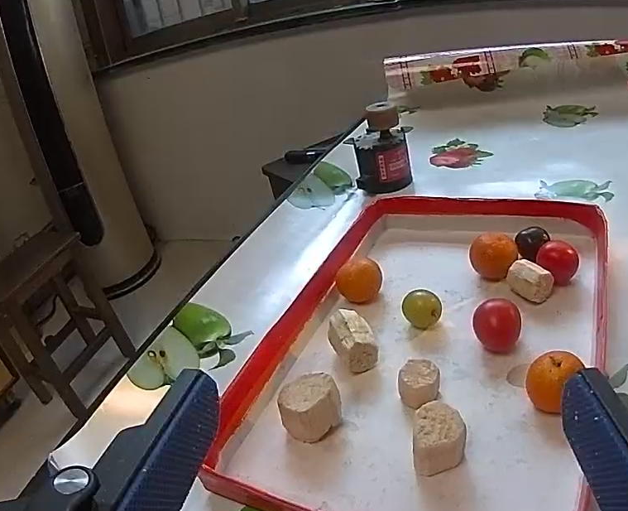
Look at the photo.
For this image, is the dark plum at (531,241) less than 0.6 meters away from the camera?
Yes
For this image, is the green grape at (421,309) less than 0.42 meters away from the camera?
Yes
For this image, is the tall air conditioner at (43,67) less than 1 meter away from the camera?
No
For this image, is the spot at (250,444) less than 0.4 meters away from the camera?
Yes
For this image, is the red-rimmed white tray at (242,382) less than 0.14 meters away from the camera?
No
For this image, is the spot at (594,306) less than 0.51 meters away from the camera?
Yes
